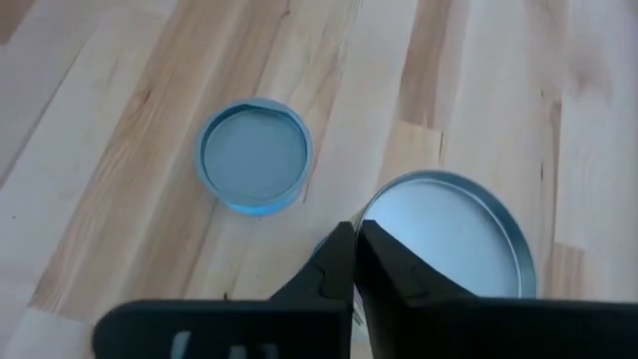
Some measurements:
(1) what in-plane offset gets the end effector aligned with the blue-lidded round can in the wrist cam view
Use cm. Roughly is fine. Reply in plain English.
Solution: Translate 5 centimeters left and 0 centimeters up.
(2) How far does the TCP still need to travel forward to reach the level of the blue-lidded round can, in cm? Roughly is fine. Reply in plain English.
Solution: That'd be 9 centimeters.
